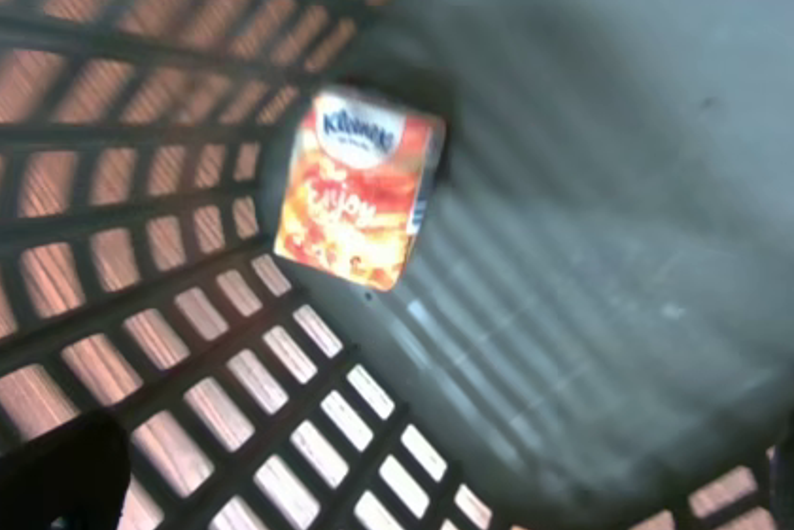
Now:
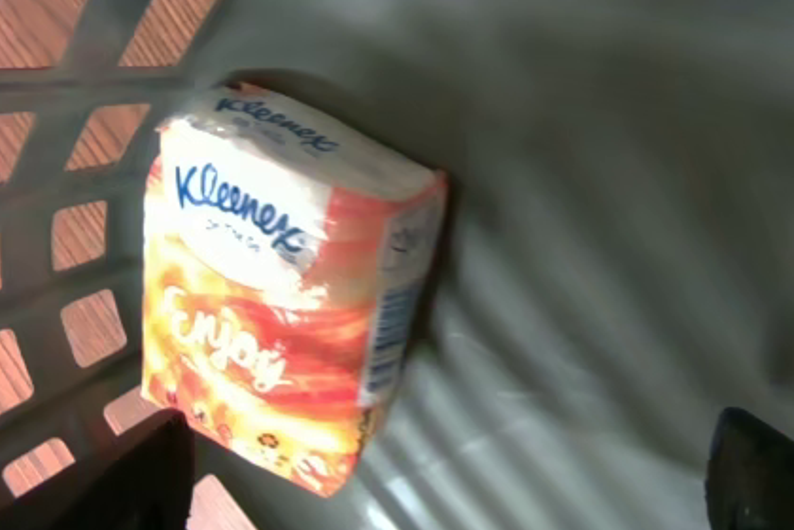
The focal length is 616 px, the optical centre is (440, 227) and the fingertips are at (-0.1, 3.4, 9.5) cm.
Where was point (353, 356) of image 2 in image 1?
[407, 202]
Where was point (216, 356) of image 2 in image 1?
[335, 212]
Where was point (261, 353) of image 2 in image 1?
[362, 204]
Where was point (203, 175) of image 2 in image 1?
[339, 115]
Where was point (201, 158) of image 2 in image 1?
[339, 107]
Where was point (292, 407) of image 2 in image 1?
[374, 235]
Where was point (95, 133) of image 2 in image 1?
[273, 101]
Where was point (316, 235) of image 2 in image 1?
[398, 137]
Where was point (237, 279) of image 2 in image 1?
[354, 165]
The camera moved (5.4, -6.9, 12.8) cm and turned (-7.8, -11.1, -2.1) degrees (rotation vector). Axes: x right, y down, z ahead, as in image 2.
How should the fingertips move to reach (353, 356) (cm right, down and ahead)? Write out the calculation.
Same point in image 1: (407, 202)
Lens distortion: small
Corrected for the turn = (407, 202) rotated by (7.8, 11.1, 2.1) degrees = (530, 117)
Disparity in y = 117 - 356 = -239 px
Pixels from centre = 117 - 227 = -110 px
Depth = (focal length × move down - pixels from centre × move ahead) / disparity = (616 × (-6.9) - (-110) × 12.8) / (-239) = (-4250.4 - (-1408)) / (-239) = -2842.4 / (-239) = 11.9 cm
Right of the camera = (x - centre x) × depth / focal length = (353 - 440) × 11.9 / 616 = -1.7 cm
Down from the camera = (y - centre y) × depth / focal length = (356 - 227) × 11.9 / 616 = 2.5 cm
From the fingertips = (right, down, depth) - fingertips = (-1.7, 2.5, 11.9) - (-0.1, 3.4, 9.5) = (-1.6, -0.9, 2.4) cm
Is that point where the fingertips would close? no
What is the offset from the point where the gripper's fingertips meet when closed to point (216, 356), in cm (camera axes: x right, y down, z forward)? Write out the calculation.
Same point in image 1: (335, 212)
Lens distortion: small
Corrected for the turn = (335, 212) rotated by (7.8, 11.1, 2.1) degrees = (457, 126)
Disparity in x = 457 - 216 = 241 px
Pixels from centre = 457 - 440 = 17 px
Depth = (focal length × move right - pixels from centre × move ahead) / disparity = (616 × 5.4 - 17 × 12.8) / 241 = (3326.4 - 217.6) / 241 = 3108.8 / 241 = 12.9 cm
Right of the camera = (x - centre x) × depth / focal length = (216 - 440) × 12.9 / 616 = -4.7 cm
Down from the camera = (y - centre y) × depth / focal length = (356 - 227) × 12.9 / 616 = 2.7 cm
From the fingertips = (right, down, depth) - fingertips = (-4.7, 2.7, 12.9) - (-0.1, 3.4, 9.5) = (-4.6, -0.7, 3.4) cm
Is that point where the fingertips would close? no
